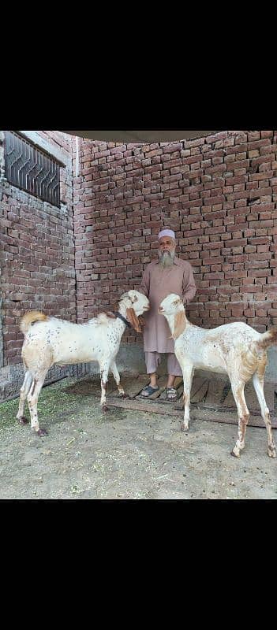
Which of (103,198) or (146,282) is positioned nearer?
(146,282)

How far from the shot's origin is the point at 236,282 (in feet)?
14.6

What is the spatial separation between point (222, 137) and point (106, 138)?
6.49 ft

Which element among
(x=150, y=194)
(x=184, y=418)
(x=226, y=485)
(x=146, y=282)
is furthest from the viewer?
(x=150, y=194)

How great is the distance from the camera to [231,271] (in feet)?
14.6

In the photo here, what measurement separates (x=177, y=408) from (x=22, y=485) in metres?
1.90

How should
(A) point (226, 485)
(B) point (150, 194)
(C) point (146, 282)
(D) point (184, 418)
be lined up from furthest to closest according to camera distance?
(B) point (150, 194)
(C) point (146, 282)
(D) point (184, 418)
(A) point (226, 485)

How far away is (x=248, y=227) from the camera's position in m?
4.33

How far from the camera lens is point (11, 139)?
13.4 ft

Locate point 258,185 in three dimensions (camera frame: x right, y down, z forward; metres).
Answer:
(1.66, -1.80, 4.25)

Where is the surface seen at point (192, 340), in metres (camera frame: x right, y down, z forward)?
(0.54, 0.25, 3.02)

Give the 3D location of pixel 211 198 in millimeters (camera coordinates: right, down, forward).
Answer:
(1074, -1733, 4527)

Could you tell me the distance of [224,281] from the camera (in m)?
4.51

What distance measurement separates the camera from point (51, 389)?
14.5ft

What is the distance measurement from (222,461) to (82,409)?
1796 mm

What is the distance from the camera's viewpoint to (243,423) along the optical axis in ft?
8.25

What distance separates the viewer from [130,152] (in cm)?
503

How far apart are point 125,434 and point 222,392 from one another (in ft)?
5.18

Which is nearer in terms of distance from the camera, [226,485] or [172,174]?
[226,485]

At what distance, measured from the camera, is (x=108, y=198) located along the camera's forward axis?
5.20 m

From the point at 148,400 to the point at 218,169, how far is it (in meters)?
3.43

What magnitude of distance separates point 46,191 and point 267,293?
367 cm

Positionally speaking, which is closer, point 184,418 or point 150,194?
point 184,418
